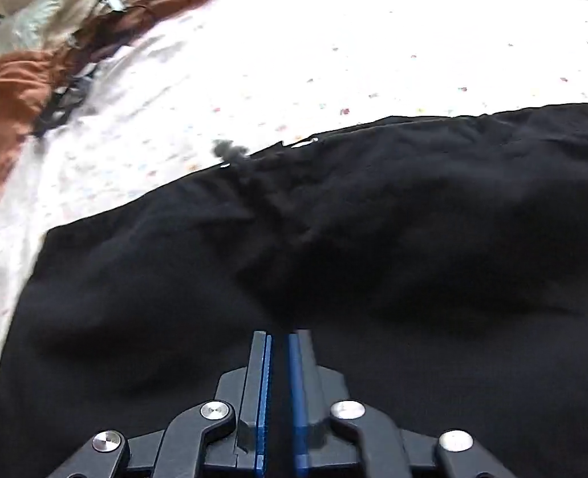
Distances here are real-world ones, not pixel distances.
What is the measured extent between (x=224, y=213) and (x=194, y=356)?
2.79 inches

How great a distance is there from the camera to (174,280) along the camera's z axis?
0.539 feet

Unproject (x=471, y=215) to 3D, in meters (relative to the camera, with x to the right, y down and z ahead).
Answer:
(0.067, -0.009, 0.121)

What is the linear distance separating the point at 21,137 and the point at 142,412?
0.663 m

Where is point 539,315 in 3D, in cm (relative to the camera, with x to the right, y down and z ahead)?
(8.7, 2.6, 10.0)

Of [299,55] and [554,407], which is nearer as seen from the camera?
[554,407]

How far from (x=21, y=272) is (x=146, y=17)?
47.7 cm

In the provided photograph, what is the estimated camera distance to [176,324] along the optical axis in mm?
157

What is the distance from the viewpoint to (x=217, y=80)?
0.317 m

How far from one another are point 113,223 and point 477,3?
1.218ft

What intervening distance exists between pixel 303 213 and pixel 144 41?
18.49 inches

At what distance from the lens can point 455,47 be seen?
227 mm

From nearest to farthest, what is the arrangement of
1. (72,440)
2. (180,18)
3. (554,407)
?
(554,407)
(72,440)
(180,18)

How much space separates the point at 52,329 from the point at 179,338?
3.97 inches

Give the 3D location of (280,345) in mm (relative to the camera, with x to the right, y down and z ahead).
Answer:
(-6, 46, 147)

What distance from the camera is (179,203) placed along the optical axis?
0.615 ft

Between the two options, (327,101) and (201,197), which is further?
(327,101)

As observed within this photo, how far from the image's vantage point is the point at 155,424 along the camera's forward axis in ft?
0.460

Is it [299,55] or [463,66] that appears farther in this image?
[299,55]

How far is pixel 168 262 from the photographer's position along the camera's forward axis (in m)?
0.169

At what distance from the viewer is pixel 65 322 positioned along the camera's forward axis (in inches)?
6.99

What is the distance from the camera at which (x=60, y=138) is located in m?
0.415

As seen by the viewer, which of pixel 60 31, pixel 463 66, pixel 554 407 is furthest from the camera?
pixel 60 31
